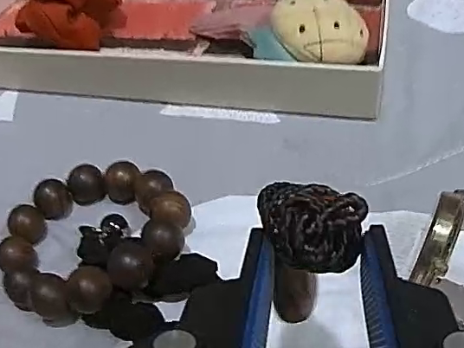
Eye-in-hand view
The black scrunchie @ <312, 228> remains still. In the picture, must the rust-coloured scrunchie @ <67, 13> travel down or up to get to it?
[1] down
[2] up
[1]
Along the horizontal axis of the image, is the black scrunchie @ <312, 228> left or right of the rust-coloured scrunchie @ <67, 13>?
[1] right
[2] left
[1]
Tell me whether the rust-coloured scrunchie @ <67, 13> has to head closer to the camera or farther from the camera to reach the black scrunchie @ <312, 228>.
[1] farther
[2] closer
[2]
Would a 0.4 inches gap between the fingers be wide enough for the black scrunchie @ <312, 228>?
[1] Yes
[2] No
[2]
